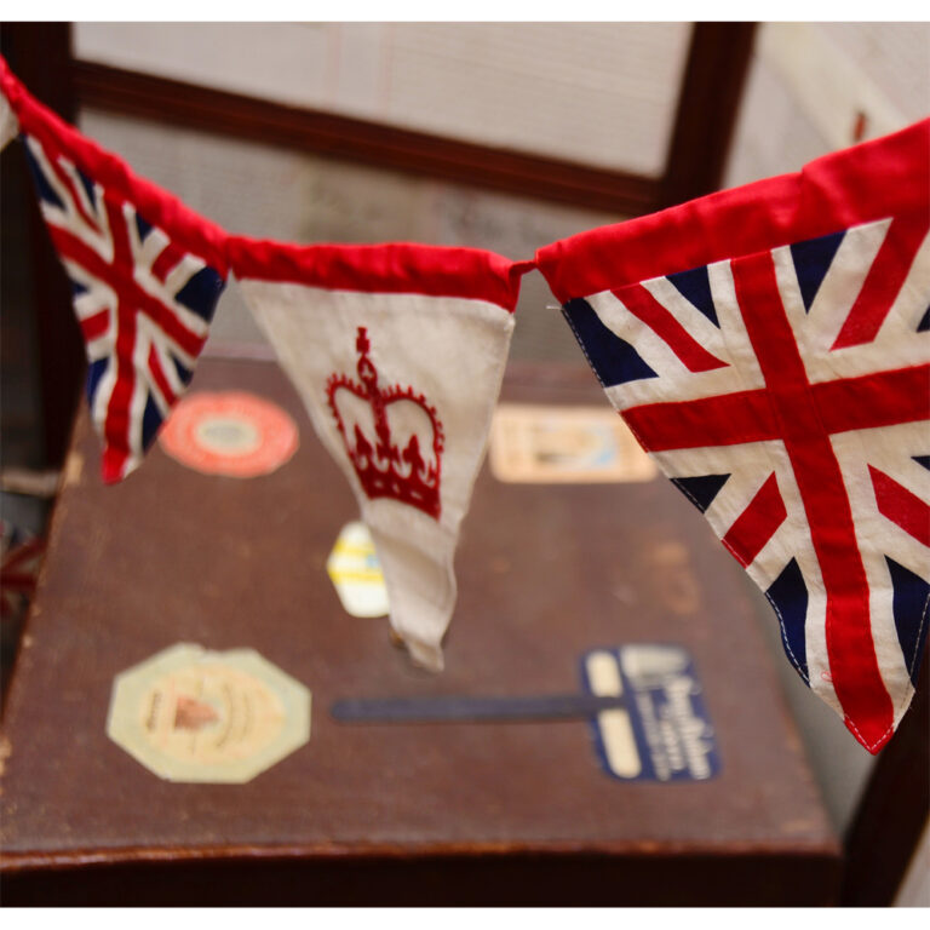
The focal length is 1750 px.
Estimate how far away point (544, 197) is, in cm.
113.3
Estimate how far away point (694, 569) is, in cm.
102.3
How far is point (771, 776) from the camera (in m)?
0.911
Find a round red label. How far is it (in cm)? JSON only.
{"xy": [229, 434], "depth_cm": 107.6}
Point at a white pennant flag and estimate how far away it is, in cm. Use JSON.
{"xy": [396, 390], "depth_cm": 76.5}
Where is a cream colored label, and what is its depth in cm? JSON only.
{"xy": [208, 713], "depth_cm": 90.0}
